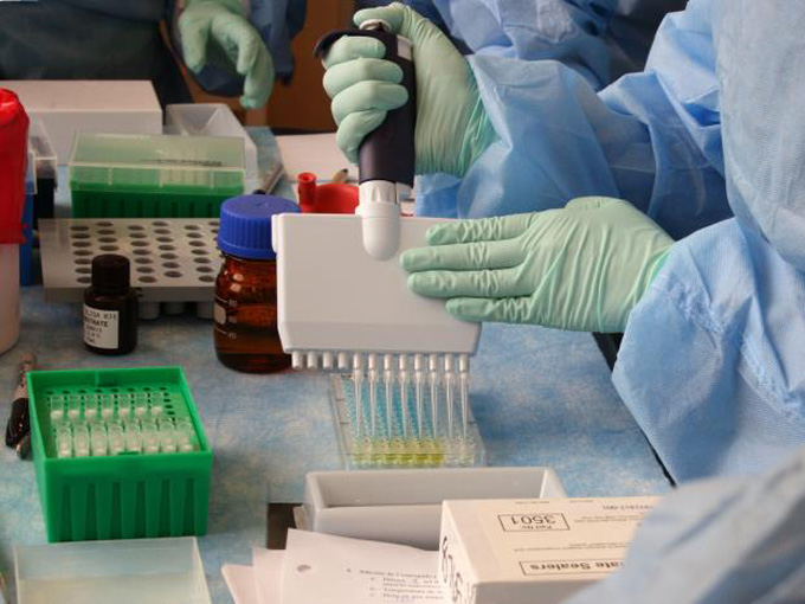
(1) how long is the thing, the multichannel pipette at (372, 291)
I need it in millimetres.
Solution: 235 mm
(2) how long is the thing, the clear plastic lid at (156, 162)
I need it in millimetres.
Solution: 125 mm
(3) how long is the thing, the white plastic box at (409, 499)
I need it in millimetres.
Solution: 143 mm
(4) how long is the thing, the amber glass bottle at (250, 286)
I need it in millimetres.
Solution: 108 mm
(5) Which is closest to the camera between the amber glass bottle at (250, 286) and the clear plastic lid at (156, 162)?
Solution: the amber glass bottle
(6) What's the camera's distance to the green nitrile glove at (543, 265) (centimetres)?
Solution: 114.9 cm
